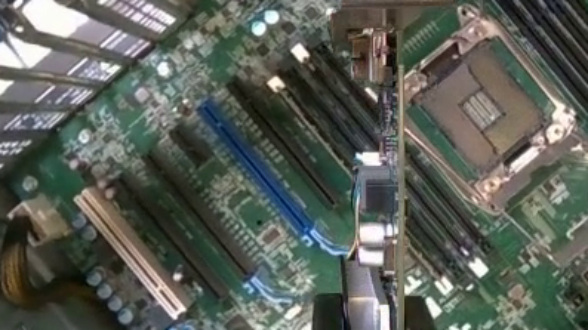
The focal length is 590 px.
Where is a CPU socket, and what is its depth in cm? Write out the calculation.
Pixel: (483, 114)
Opposite edges: (432, 53), (537, 164)
Span in the image = √((537 − 432)² + (164 − 53)²) = 153 px
Physical span ≈ 8.2 cm
Distance from the camera = focal length × physical span / span in the image = 590 × 8.2 / 153 = 31.6 cm
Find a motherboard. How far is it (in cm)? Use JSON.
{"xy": [224, 67], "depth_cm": 32.4}
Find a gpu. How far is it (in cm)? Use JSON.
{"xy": [382, 203], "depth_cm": 14.5}
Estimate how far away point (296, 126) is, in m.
0.323
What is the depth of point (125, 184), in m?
0.318
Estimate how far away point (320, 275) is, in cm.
32.4
